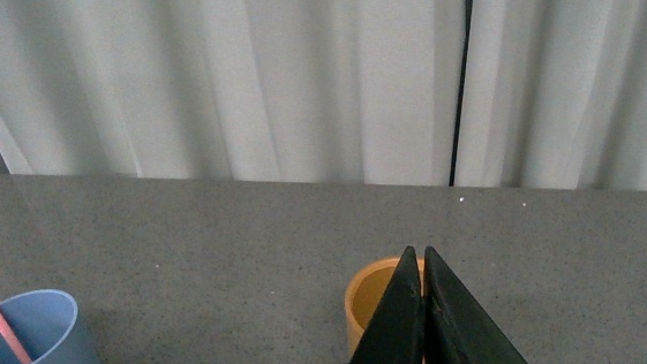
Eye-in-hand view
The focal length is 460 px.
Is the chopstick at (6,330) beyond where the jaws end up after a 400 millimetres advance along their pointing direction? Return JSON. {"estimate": false}
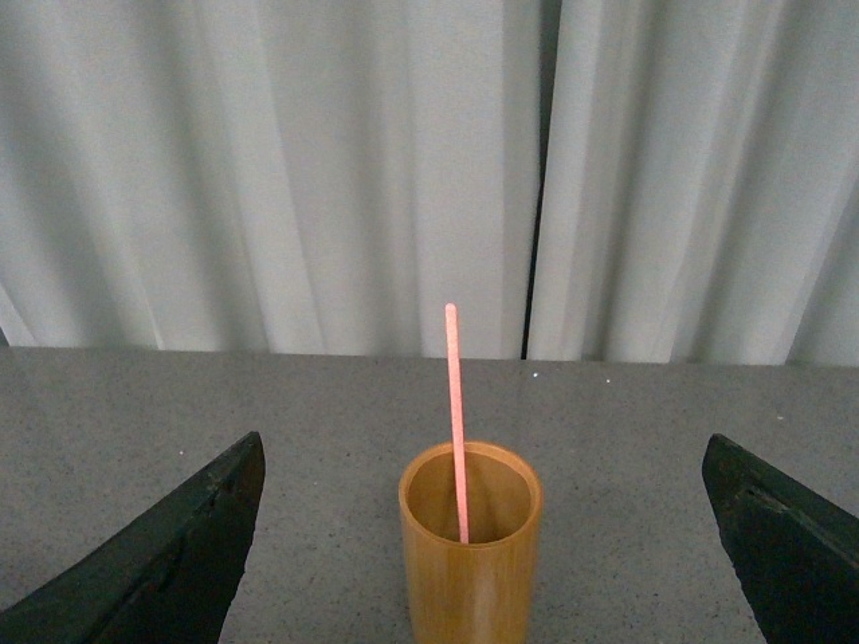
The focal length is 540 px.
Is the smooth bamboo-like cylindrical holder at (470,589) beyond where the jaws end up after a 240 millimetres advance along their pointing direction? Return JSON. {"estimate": false}
